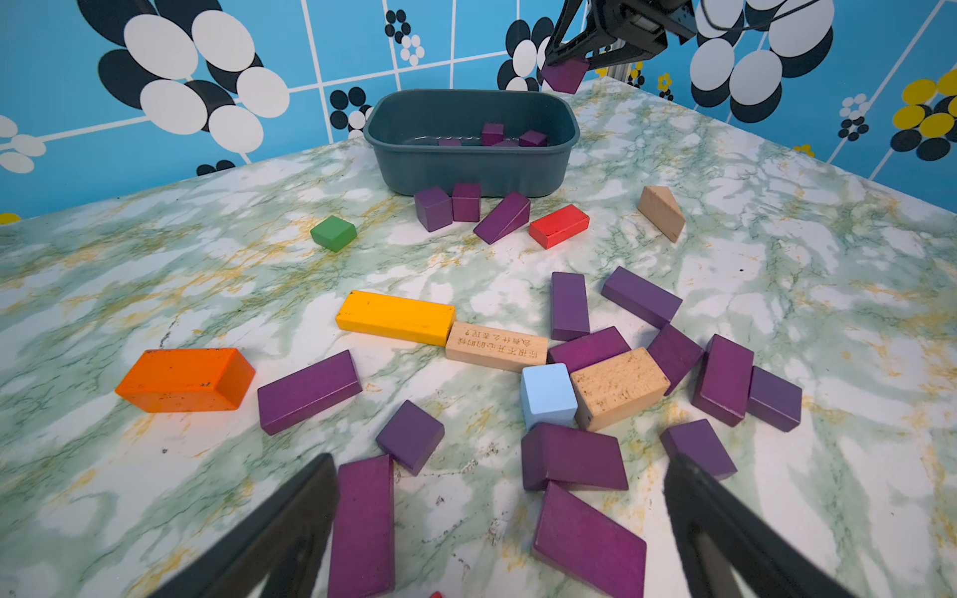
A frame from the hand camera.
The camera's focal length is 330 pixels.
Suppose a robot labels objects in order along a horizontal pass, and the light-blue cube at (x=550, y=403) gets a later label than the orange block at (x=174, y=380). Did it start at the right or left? left
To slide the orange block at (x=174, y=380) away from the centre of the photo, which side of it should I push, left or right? right
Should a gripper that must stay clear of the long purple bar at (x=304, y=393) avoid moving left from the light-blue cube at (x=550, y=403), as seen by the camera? yes
